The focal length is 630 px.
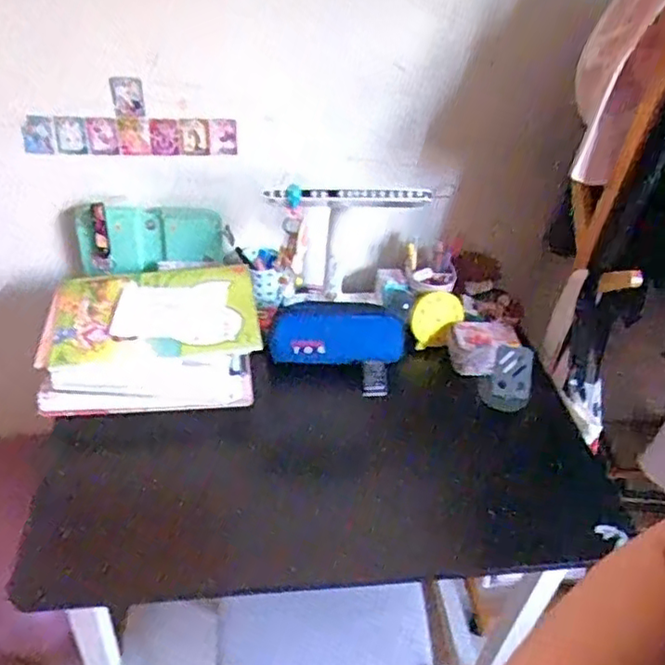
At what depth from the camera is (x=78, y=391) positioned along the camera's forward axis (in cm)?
92.1

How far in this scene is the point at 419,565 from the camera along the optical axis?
109.5 centimetres

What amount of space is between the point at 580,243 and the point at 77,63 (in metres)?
0.938

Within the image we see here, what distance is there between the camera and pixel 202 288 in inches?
39.72

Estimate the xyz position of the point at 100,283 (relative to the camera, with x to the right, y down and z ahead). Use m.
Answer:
(-0.368, -0.077, 1.008)

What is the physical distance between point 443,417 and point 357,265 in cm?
40.1

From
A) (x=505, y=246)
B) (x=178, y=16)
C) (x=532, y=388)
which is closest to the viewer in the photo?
(x=178, y=16)

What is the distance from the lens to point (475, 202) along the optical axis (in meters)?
1.045

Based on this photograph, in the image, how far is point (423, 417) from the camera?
106.8 cm

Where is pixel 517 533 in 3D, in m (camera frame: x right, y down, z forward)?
(0.295, 0.320, 1.010)

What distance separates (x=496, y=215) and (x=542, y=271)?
0.696 ft

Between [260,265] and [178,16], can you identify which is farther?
[260,265]

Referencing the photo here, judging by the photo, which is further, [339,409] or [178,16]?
[339,409]

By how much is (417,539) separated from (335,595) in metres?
0.170

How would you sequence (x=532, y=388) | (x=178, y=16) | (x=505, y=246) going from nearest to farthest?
(x=178, y=16)
(x=532, y=388)
(x=505, y=246)

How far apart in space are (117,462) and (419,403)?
0.532 metres

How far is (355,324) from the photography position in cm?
111.3

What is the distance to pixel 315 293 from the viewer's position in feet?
3.782

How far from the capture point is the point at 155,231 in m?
1.043

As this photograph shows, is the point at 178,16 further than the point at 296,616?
No

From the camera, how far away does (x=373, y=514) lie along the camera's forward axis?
1.080 metres

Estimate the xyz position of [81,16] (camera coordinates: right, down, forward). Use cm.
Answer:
(-37.0, -46.5, 93.3)

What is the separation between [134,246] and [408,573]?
73.3 cm
